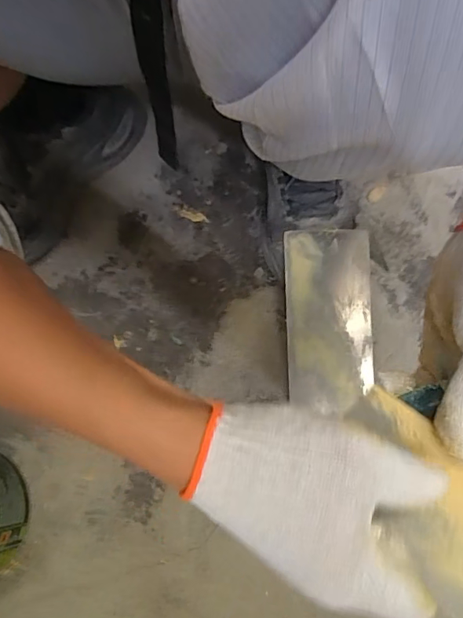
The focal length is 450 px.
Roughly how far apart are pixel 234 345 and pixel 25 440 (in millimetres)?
261

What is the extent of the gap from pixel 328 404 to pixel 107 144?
0.41 metres

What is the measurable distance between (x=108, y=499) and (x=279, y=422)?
369 mm

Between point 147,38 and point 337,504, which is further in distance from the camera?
point 147,38

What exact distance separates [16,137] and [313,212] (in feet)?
1.08

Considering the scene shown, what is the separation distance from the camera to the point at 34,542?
1.531 feet

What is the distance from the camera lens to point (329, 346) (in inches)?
20.23

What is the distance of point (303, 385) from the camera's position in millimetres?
501

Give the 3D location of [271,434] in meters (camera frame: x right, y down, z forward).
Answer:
(0.018, 0.057, 0.190)

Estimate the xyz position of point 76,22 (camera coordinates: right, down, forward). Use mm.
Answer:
(-119, -213, 401)

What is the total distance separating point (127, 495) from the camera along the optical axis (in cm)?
48.5

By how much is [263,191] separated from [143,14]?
0.25m

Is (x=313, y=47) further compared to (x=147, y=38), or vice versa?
(x=147, y=38)

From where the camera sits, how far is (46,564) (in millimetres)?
461

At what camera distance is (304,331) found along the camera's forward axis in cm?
51.7

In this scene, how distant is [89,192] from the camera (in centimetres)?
60.9

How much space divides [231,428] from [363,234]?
39.8 centimetres

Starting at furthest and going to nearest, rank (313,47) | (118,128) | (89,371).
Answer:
(118,128)
(89,371)
(313,47)

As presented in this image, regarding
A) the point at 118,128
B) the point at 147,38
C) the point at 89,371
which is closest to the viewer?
the point at 89,371

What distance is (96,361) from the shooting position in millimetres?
217

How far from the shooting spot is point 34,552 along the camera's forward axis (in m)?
0.46

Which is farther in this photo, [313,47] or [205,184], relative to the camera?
[205,184]

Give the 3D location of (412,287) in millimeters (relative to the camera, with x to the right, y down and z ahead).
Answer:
(225, -18, 568)
